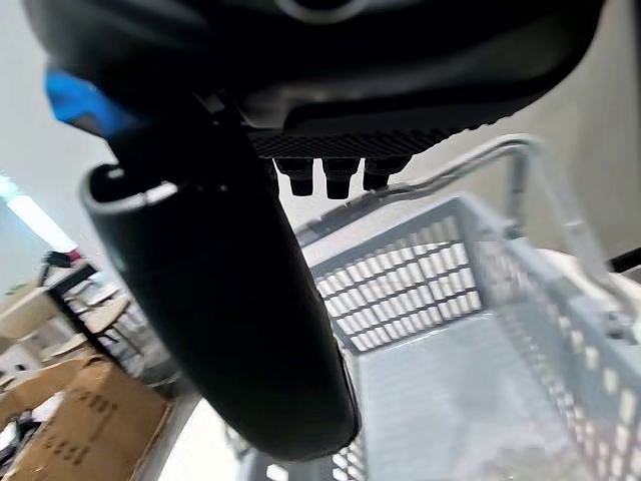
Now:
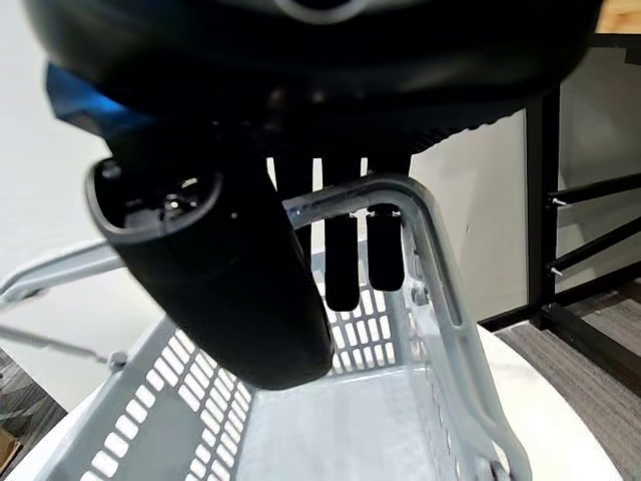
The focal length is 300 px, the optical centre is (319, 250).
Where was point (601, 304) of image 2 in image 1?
out of view
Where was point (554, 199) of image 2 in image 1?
out of view
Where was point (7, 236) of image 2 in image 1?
hidden
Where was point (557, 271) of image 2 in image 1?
out of view
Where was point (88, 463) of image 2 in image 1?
hidden
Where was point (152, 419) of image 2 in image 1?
hidden
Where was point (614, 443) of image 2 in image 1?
out of view
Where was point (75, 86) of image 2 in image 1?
on the gripper
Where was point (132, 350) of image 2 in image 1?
hidden
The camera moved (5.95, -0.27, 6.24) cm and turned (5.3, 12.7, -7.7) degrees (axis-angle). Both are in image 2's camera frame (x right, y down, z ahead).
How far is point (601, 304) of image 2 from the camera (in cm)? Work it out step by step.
Same point in image 1: out of view, so can't triangulate
Depth ≈ 83.1 cm
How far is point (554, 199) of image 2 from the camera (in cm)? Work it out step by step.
Same point in image 1: out of view, so can't triangulate
Depth ≈ 66.9 cm
